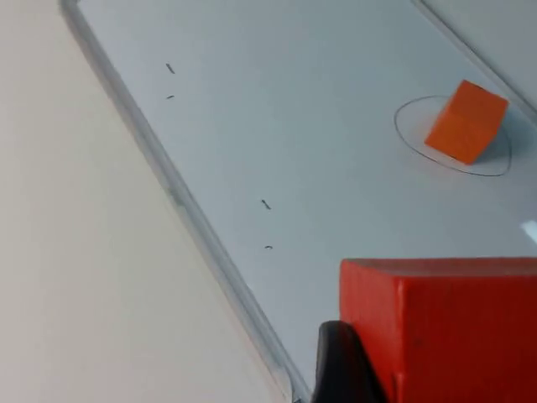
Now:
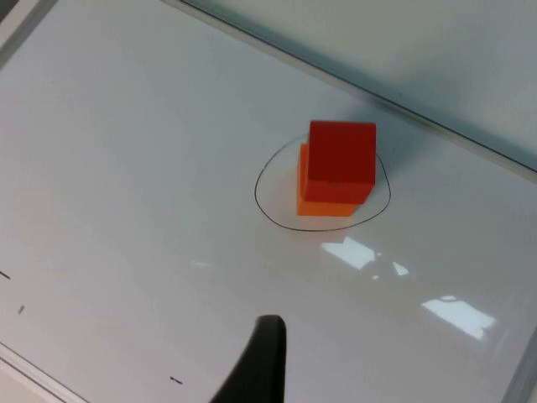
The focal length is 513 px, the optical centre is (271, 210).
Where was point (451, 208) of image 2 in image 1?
[524, 191]
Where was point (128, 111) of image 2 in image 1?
out of view
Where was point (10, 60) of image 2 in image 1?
out of view
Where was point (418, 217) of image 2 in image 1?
[485, 189]
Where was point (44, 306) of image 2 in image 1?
[46, 169]
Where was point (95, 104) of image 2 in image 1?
out of view
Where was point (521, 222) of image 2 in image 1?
out of view
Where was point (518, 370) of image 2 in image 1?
out of view
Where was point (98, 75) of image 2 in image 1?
out of view
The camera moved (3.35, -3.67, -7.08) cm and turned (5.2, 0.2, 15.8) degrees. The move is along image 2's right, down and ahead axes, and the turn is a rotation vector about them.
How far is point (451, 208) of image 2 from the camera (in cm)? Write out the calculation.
In image 1: (524, 191)
Lens distortion: small
Without the rotation = (524, 191) rotated by (-5.2, -0.2, -15.8) degrees = (512, 169)
Disparity in x = 512 - 451 = 61 px
Pixels from centre = 512 - 271 = 241 px
Depth = (focal length · move right - pixels from centre · move ahead) / disparity = (513 · 3.35 - 241 · (-7.08)) / 61 = (1718.55 - (-1706.28)) / 61 = 3424.83 / 61 = 56.1 cm
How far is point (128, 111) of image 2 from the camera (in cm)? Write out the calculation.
In image 1: out of view, so can't triangulate
Estimated depth ≈ 60.0 cm
